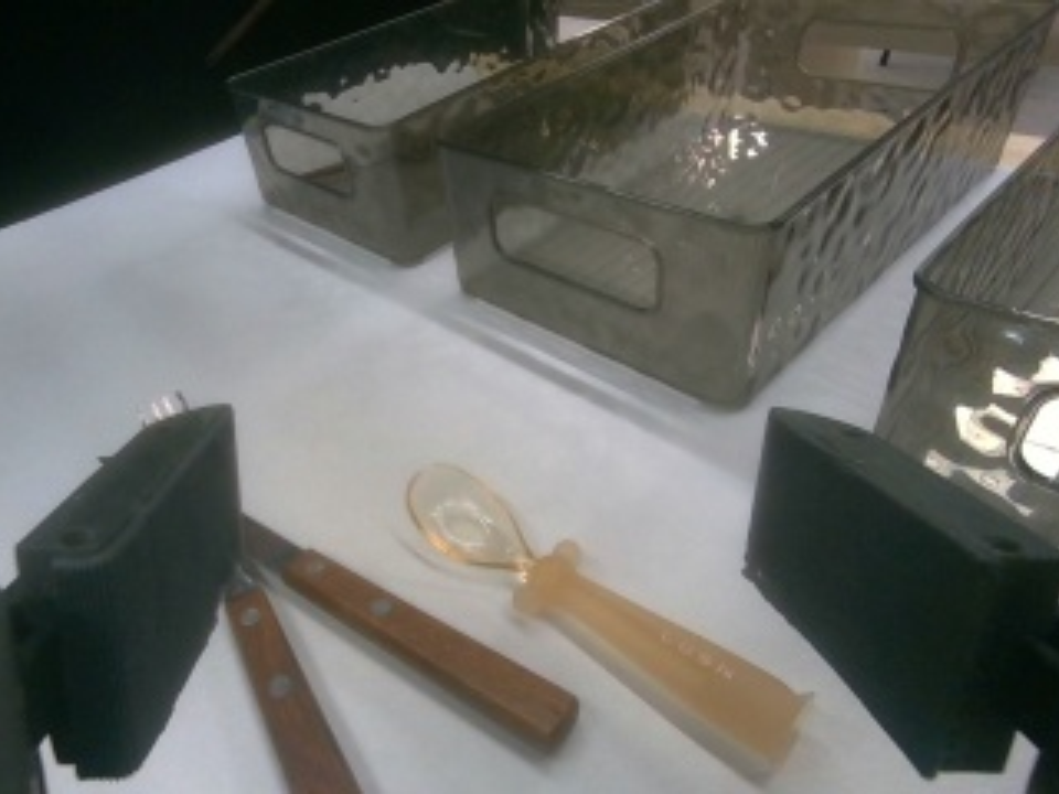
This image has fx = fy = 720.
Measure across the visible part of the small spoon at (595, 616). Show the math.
True size ~ 13.7 cm
Edge pixels: (408, 492), (789, 744)
Size in the image = sqrt((789 - 408)**2 + (744 - 492)**2) = 457 px
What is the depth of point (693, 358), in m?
0.26
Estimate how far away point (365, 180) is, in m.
0.36
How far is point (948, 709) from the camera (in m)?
0.07
